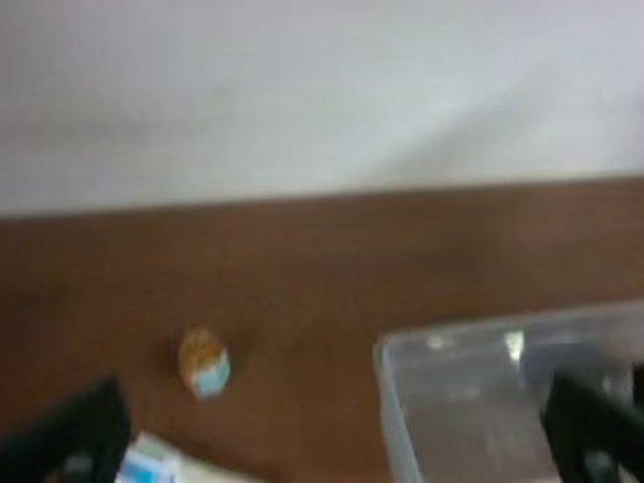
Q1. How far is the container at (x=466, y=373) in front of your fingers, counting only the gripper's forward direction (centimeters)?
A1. 23.9 cm forward.

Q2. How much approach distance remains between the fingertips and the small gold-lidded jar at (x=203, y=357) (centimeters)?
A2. 24.0 cm along the approach axis.

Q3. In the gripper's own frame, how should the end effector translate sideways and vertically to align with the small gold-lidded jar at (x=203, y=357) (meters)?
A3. Go 0.126 m to the left and 0.198 m down.

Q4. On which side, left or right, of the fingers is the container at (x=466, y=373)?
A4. I'd say right.

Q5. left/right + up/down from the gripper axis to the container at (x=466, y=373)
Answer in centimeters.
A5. The sideways and vertical offset from the gripper's axis to the container at (x=466, y=373) is 11.7 cm to the right and 21.5 cm down.

